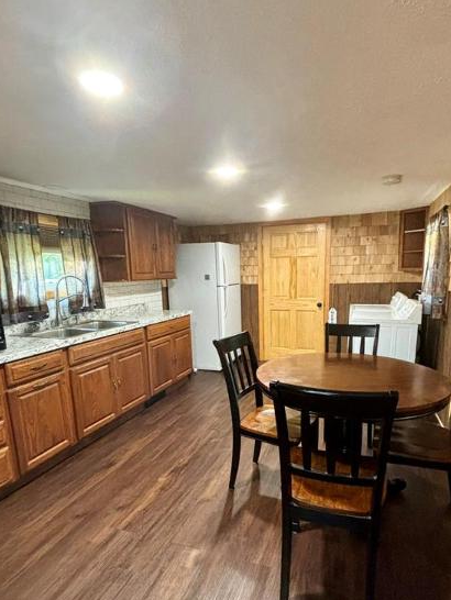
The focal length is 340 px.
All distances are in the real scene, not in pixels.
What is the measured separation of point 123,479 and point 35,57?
7.54ft

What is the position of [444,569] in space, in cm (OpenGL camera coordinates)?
(104, -128, -140)

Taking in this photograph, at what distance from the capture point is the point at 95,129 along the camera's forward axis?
191 cm

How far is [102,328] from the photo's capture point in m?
3.52

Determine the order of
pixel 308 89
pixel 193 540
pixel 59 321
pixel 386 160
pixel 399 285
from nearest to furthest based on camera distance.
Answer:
pixel 308 89
pixel 193 540
pixel 386 160
pixel 59 321
pixel 399 285

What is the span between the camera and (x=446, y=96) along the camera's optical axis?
145 centimetres

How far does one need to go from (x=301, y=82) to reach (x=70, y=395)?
250cm

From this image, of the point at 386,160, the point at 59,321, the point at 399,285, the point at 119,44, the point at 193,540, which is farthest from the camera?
the point at 399,285

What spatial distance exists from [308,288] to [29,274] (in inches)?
132

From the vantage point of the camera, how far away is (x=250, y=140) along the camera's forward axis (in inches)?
79.3

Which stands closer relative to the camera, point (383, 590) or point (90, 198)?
point (383, 590)

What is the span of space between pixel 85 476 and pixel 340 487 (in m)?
1.85

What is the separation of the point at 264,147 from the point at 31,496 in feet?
8.66

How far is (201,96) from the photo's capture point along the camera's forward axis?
1.53m

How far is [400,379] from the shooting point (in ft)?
6.10

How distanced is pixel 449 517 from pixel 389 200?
3.06m

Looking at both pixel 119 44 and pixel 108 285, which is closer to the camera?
pixel 119 44

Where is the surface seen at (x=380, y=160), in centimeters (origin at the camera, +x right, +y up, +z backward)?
(106, 93, -232)

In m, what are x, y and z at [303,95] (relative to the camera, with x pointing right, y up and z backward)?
(0.33, 0.84, -1.48)

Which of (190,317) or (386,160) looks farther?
(190,317)

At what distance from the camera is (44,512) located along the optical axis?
2061mm

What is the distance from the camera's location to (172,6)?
1036 millimetres

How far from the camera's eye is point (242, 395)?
2292mm
